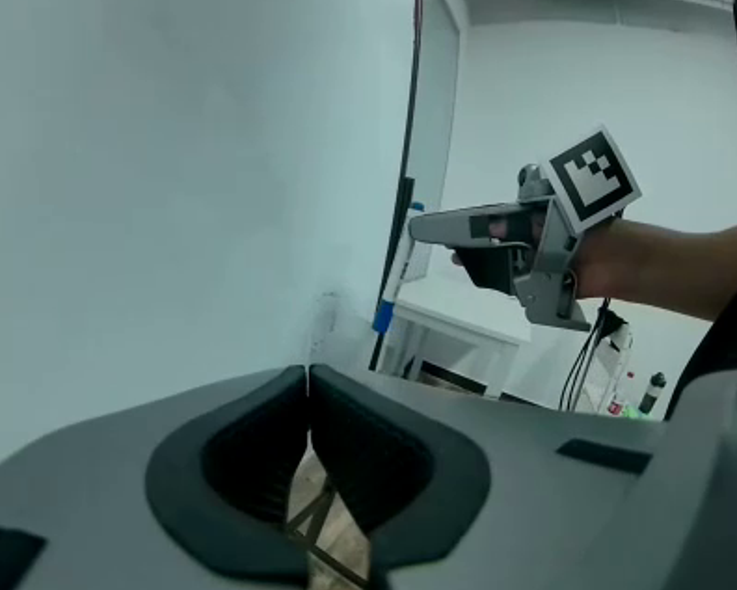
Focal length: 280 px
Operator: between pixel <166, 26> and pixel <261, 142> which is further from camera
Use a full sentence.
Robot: Looking at pixel <166, 26> and pixel <261, 142>, the one further back is pixel <261, 142>.
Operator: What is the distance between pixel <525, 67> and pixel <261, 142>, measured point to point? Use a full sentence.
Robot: From pixel <525, 67> to pixel <261, 142> it is 81.7 in.
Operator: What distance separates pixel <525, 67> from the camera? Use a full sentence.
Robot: In camera coordinates, pixel <525, 67> has a depth of 54.4 in.
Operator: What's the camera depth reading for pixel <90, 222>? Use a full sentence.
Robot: From the viewpoint of this photo, pixel <90, 222> is 4.1 in away.
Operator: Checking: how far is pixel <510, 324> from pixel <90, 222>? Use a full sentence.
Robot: The direct distance between pixel <510, 324> and pixel <90, 222> works out to 47.6 in.
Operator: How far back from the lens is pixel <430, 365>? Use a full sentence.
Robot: The distance between the lens and pixel <430, 365> is 87.1 in.
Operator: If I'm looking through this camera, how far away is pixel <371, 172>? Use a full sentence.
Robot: Looking through the camera, pixel <371, 172> is about 14.1 in away.
